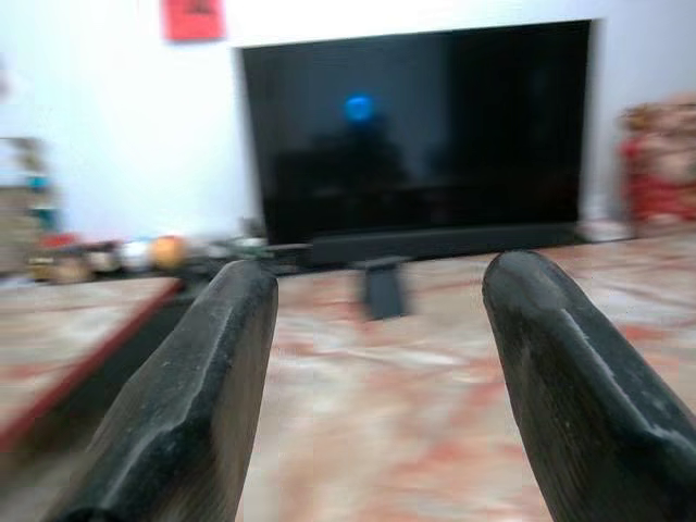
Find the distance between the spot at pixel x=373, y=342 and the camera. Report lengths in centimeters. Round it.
I'd say 53cm.
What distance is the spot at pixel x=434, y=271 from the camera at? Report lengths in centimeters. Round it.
About 77cm.
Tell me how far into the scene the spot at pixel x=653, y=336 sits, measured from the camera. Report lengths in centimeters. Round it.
Roughly 47cm from the viewpoint.
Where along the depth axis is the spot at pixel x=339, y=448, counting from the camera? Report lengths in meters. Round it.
About 0.36m from the camera.
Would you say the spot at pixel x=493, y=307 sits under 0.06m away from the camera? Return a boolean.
false
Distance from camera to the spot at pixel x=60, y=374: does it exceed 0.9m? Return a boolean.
false
